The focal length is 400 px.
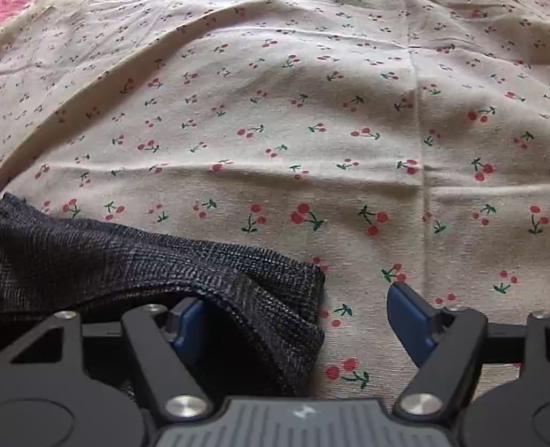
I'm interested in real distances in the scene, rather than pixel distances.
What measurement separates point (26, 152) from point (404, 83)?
1.037 ft

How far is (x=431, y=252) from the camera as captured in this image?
0.628 feet

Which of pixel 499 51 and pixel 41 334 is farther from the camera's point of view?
pixel 499 51

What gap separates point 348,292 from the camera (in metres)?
0.188

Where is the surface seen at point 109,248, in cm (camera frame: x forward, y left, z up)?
(14.2, 6.3, -1.0)

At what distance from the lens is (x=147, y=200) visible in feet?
0.802

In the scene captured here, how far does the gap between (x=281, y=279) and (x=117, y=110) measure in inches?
9.37

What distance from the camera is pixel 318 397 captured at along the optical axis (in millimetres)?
160

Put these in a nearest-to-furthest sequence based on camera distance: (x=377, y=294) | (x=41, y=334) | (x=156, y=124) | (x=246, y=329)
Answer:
(x=41, y=334) < (x=246, y=329) < (x=377, y=294) < (x=156, y=124)

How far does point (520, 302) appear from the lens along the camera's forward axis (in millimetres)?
164

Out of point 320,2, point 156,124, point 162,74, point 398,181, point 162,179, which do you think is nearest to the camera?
point 398,181

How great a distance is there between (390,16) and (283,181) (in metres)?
0.284

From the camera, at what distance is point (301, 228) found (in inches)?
8.43

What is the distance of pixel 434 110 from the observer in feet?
0.788

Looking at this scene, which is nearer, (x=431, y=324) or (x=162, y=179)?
(x=431, y=324)

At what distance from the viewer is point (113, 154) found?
0.290 m

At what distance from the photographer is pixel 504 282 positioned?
6.81 inches

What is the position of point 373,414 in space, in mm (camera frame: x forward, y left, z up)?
(56, -15, -30)

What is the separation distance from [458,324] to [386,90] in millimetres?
212

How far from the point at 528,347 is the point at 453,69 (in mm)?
310

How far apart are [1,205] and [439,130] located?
0.309m

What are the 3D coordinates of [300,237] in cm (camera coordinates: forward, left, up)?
(21.1, -1.3, -0.7)

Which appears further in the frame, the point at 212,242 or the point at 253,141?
the point at 253,141
